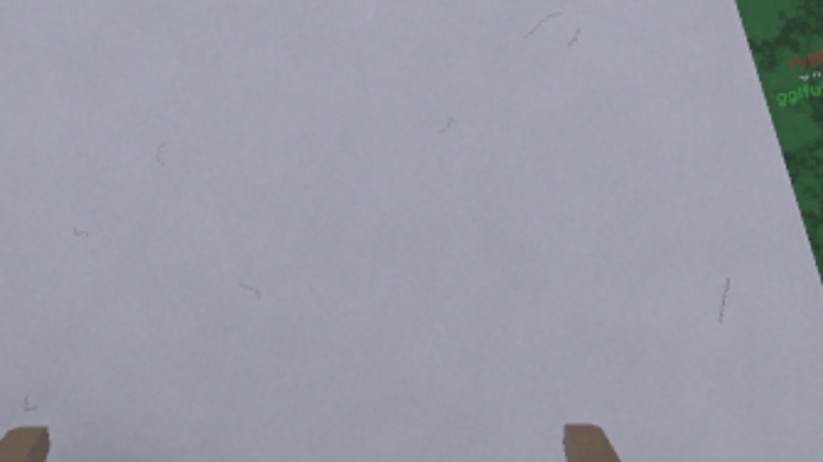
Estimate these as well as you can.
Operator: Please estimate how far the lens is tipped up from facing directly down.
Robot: about 3°
